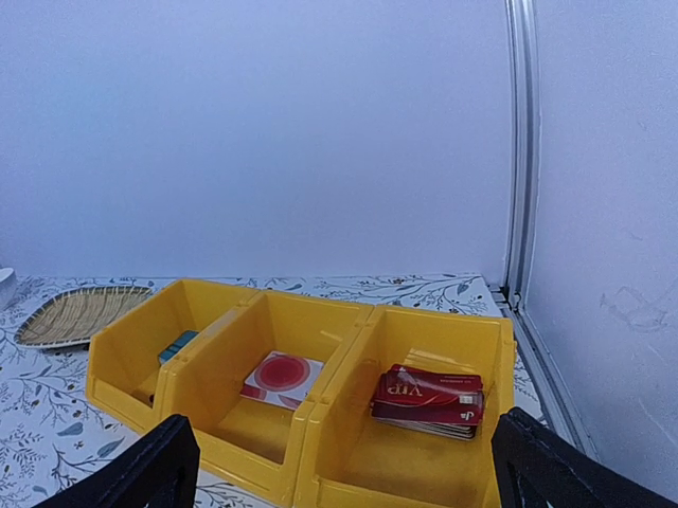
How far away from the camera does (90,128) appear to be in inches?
19.96

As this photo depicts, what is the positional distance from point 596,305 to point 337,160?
0.37m

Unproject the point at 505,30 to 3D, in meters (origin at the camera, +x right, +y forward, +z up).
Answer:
(0.220, 0.383, 0.296)

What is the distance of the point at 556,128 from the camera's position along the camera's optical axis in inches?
13.86

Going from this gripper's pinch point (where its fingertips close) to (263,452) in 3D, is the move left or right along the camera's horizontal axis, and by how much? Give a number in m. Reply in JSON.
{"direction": "left", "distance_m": 0.063}

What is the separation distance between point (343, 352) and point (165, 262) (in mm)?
458

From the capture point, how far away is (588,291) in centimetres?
30.4

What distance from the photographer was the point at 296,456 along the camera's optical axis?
0.19 metres

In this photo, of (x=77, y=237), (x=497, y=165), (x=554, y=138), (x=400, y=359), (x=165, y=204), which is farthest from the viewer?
(x=77, y=237)

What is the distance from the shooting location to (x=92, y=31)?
0.44m

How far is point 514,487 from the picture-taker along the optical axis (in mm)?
77

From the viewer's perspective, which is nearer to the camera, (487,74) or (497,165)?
(487,74)

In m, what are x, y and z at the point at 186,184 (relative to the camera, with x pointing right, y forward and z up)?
(-0.241, 0.526, 0.106)

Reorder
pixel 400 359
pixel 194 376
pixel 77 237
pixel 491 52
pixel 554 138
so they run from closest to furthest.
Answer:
pixel 194 376
pixel 400 359
pixel 554 138
pixel 491 52
pixel 77 237

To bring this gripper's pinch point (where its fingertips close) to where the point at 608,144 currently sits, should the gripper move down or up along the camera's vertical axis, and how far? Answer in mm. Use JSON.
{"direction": "up", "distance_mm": 148}

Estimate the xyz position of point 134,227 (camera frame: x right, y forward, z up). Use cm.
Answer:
(-36.7, 56.8, 4.5)

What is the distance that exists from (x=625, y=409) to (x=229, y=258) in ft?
1.84

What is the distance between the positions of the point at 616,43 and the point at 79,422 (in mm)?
611

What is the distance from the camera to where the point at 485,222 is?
0.49 metres

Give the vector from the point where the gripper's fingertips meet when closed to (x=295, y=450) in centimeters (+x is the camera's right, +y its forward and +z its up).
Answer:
(-2.9, 10.1, -6.7)

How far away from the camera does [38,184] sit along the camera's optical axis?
0.56 meters

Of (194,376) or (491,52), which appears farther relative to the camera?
(491,52)

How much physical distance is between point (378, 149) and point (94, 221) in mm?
535

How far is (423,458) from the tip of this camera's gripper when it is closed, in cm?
18.8

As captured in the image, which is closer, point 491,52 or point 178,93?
point 491,52

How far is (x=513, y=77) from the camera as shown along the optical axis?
0.40 metres

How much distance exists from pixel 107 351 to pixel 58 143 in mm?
493
